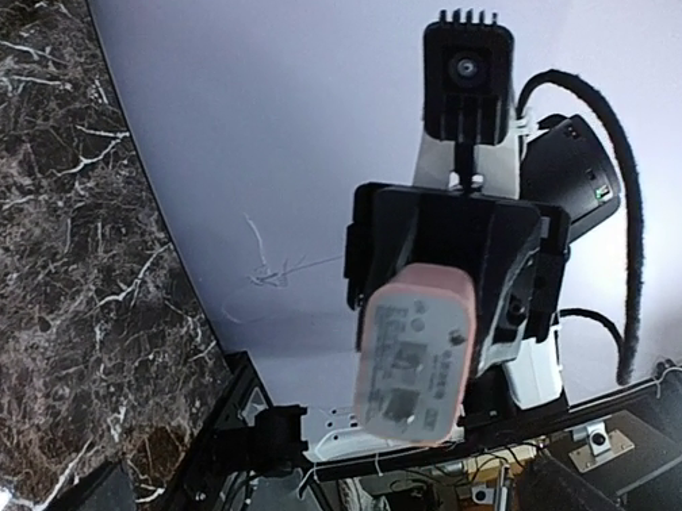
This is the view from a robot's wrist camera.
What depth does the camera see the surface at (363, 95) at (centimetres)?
63.4 centimetres
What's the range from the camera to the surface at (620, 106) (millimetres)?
588 millimetres
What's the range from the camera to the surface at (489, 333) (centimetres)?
13.0 centimetres
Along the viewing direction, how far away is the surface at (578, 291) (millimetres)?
687 millimetres
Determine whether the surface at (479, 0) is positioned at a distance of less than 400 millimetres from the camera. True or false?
false
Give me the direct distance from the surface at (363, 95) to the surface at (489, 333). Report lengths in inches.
22.2 inches
